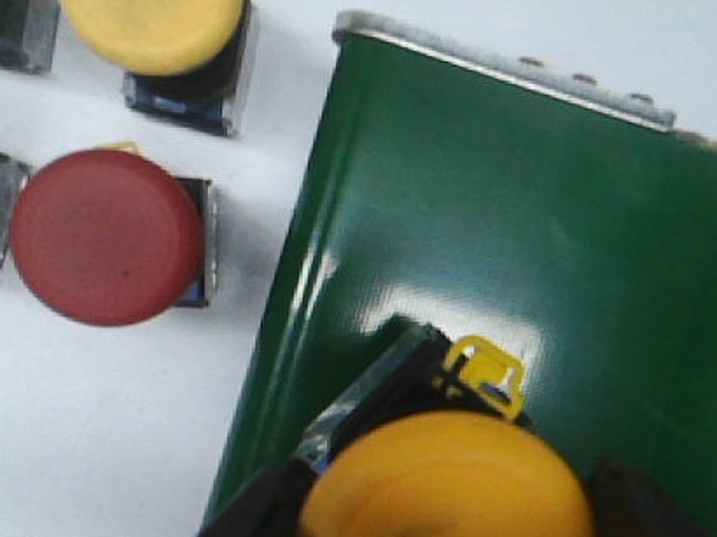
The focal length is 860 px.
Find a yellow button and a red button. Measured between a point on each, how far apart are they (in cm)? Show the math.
Yellow button: at (156, 9), depth ≈ 18.2 cm
Red button: at (105, 228), depth ≈ 18.0 cm
Difference in the image plane ≈ 4.7 cm
Depth difference = 18.2 − 18.0 = 0.2 cm
Total distance = √(difference in the image plane² + depth difference²) = √(4.7² + 0.2²) = 4.7 cm
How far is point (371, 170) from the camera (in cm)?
19.3
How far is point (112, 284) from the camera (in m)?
0.181
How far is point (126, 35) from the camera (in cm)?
18.1
